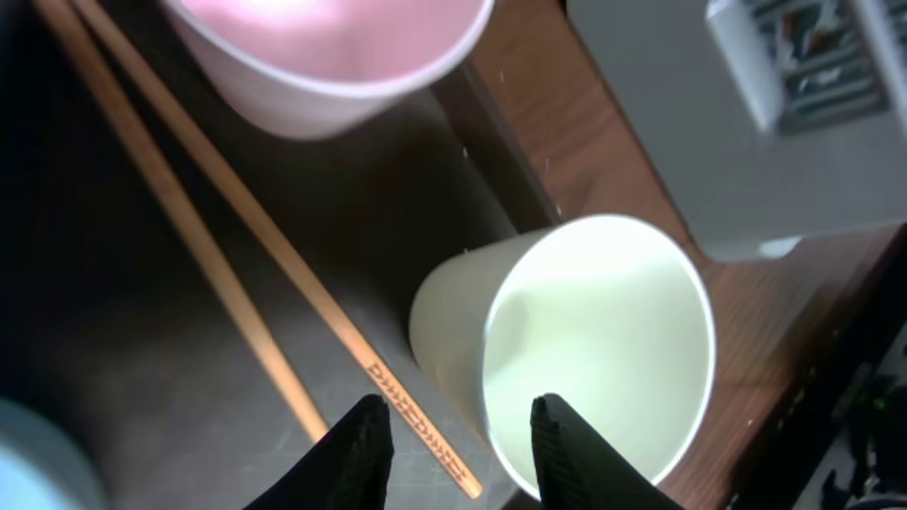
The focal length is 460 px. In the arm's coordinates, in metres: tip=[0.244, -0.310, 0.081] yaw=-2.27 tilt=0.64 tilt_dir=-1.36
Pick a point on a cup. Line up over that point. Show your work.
Cup: pixel (564, 312)
Going straight down, the gripper lands at: (358, 352)
Offset right in the image ≈ 0.075 m
Offset up in the image ≈ 0.015 m
Image right, in the arm's axes = (cos(yaw), sin(yaw)) = (cos(-2.27), sin(-2.27)) = (-0.644, -0.765)
Image up, in the arm's axes = (-sin(yaw), cos(yaw)) = (0.765, -0.644)
Move = offset right * image right + offset up * image up = 0.075 * (-0.644, -0.765) + 0.015 * (0.765, -0.644) = (-0.037, -0.067) m
New position = tip + move = (0.244, -0.310) + (-0.037, -0.067) = (0.207, -0.377) m
Length of the move = sqrt((-0.037)^2 + (-0.067)^2) = 0.077 m
Lined up already (within 0.02 m)? 0.077 >= 0.02, so no
